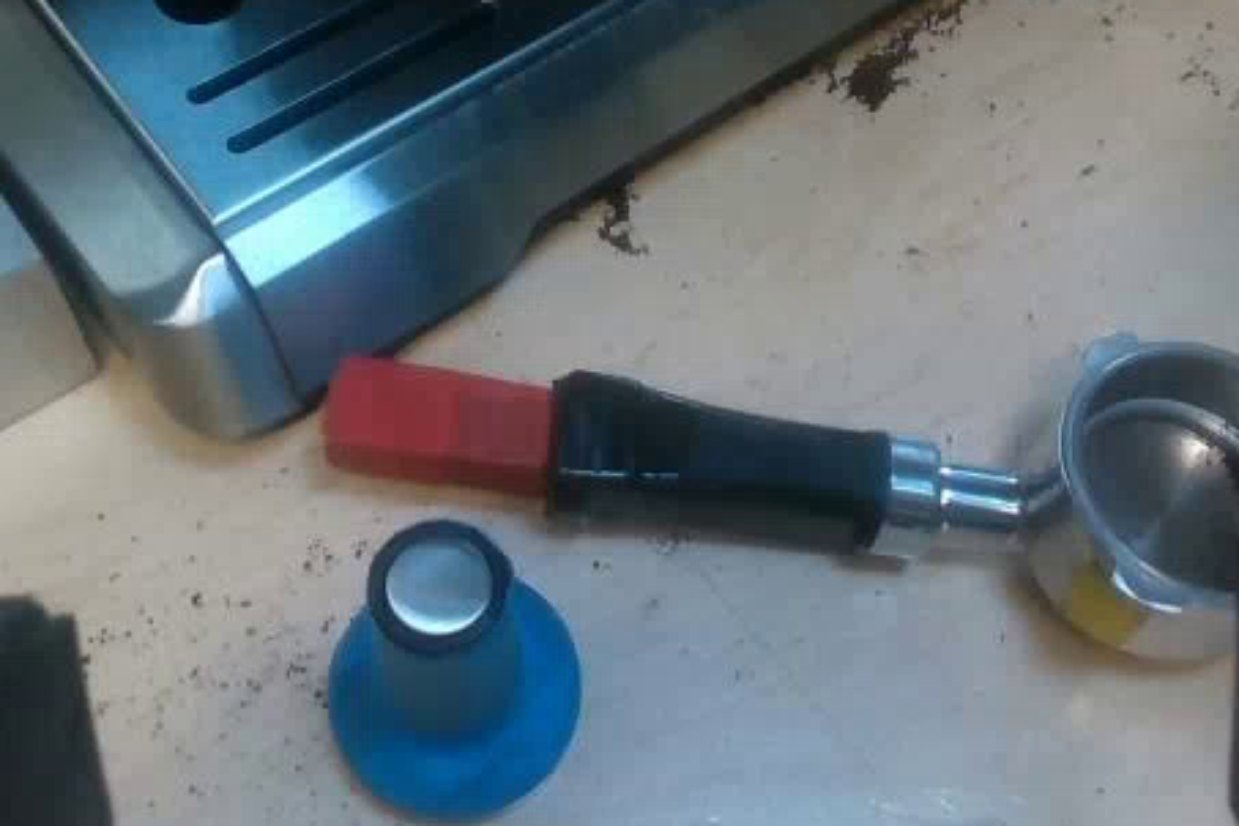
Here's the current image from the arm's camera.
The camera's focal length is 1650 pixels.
Check this for me: is the dark handle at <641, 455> narrower than 10 millimeters? (yes/no)

No.

Moving the dark handle horizontally to reach the blue tamper: right or left?

Left.

In comparison with the drip tray at <392, 9>, is the dark handle positioned left or right in the photo?

Right.

On screen, relative to the blue tamper, is the drip tray at <392, 9> up or down?

Up.

